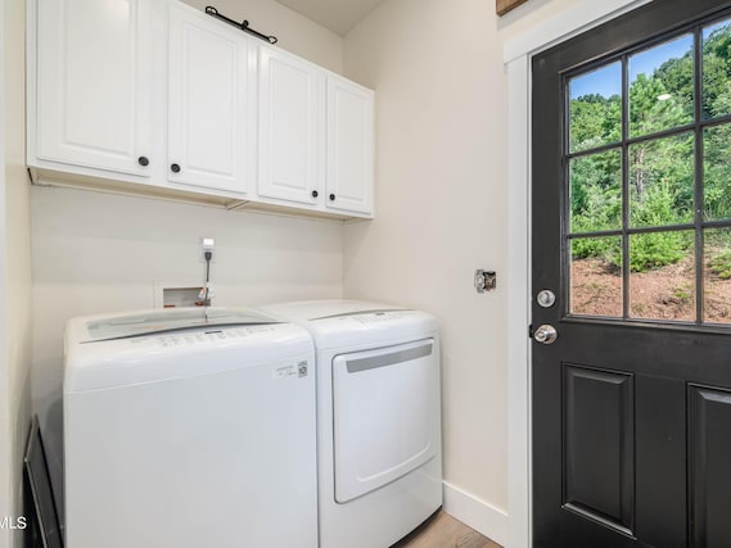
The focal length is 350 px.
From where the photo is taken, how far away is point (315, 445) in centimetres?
124

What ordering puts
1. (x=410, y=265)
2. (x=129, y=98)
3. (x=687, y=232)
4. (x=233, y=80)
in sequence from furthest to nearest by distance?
(x=410, y=265)
(x=233, y=80)
(x=129, y=98)
(x=687, y=232)

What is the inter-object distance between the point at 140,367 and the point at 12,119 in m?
0.71

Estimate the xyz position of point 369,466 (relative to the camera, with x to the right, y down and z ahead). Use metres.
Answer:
(0.02, 0.73, 1.35)

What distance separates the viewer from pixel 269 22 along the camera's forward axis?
6.61ft

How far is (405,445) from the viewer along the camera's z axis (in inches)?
58.2

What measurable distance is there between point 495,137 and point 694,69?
632mm

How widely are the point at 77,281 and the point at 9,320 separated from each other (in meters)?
0.77

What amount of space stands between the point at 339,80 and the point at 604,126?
1.32 meters

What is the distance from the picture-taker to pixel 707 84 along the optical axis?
1.02m

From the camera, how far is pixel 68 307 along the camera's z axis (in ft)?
4.80

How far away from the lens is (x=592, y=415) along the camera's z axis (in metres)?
1.23

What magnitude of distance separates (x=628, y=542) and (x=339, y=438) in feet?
3.29

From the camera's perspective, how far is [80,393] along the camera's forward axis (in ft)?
2.81

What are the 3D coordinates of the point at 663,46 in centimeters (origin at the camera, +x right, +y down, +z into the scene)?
(93, -71, 109)

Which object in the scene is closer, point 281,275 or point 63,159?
point 63,159

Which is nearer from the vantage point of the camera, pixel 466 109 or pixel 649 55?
pixel 649 55

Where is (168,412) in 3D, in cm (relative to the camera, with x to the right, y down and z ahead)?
(-53, 37, 97)

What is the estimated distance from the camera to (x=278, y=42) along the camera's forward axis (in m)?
2.05

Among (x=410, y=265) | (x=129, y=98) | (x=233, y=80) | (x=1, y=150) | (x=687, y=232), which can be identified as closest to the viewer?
(x=1, y=150)

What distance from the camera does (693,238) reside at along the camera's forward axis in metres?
1.04

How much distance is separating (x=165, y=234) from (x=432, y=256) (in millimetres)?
1294

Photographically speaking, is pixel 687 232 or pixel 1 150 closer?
pixel 1 150
